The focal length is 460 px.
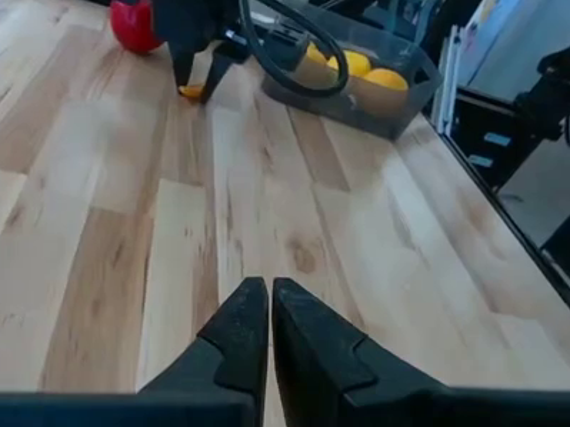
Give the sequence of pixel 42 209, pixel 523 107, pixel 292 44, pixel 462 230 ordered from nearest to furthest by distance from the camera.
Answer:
pixel 42 209 → pixel 292 44 → pixel 462 230 → pixel 523 107

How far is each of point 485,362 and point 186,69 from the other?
0.35 metres

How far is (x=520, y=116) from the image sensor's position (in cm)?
79.2

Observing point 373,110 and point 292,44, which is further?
point 373,110

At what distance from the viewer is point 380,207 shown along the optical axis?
436mm

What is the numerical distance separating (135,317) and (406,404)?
0.22 metres

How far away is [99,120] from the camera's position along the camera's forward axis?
375mm

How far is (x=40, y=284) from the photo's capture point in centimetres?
23.5

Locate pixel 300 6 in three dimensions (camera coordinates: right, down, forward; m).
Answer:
(0.019, -0.269, 0.609)

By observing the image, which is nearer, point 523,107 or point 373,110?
point 373,110

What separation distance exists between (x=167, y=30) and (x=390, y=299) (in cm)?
29.2

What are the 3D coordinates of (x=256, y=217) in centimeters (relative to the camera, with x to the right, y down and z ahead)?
(-2.3, 0.3, 35.4)

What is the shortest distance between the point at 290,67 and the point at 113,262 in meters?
0.23

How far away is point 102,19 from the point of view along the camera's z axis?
539mm

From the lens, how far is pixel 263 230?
0.35 m

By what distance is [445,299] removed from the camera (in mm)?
365

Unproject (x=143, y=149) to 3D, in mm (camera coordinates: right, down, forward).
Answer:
(-116, -53, 368)

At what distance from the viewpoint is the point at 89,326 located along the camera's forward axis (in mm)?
229

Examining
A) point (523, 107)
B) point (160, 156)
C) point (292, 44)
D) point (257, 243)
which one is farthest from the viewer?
point (523, 107)

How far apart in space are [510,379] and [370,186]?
20.5 cm

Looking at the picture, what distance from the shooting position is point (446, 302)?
1.191 ft

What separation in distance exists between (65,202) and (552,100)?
0.77 meters

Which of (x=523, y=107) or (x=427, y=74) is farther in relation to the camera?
(x=523, y=107)
